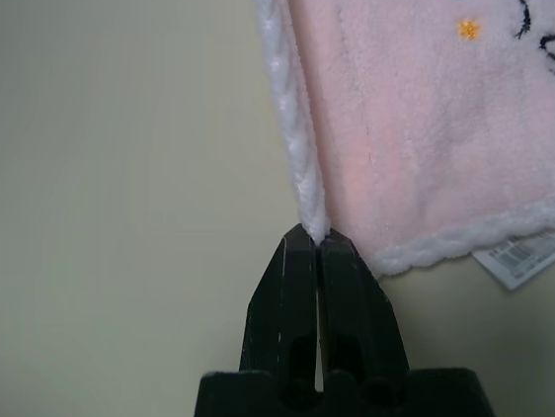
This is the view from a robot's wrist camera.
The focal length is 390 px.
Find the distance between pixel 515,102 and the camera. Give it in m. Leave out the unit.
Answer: 0.119
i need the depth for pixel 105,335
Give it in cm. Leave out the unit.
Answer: 14.3
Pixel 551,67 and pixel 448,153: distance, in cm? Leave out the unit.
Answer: 4.0
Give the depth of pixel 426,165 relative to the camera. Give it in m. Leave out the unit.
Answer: 0.121
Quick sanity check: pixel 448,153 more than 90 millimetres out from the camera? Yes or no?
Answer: yes
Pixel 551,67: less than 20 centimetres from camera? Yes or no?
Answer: yes
